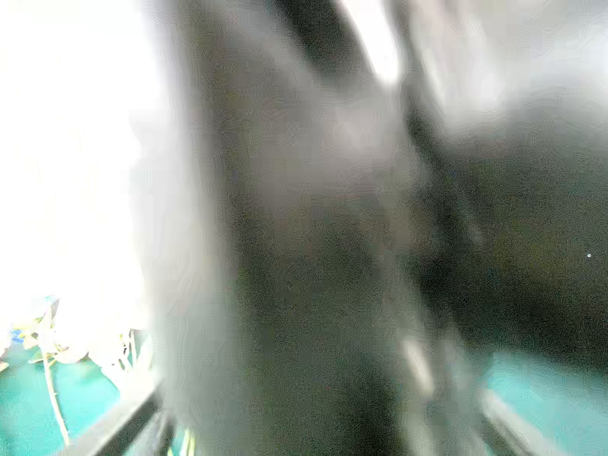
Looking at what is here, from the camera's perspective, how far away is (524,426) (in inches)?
2.44

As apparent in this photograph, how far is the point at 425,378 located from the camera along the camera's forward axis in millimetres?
82

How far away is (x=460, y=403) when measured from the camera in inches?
3.34

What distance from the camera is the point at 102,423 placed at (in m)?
0.067

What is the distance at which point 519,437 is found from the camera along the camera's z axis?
0.060 metres

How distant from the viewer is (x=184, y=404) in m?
0.072

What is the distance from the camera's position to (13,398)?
37.5 cm

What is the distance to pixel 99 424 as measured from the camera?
0.067 metres

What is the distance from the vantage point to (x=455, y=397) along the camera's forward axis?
8.5cm

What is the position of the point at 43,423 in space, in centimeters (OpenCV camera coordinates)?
(-33.4, 23.4, 33.6)

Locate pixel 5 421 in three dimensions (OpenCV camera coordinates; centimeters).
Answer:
(-39.2, 23.8, 34.6)
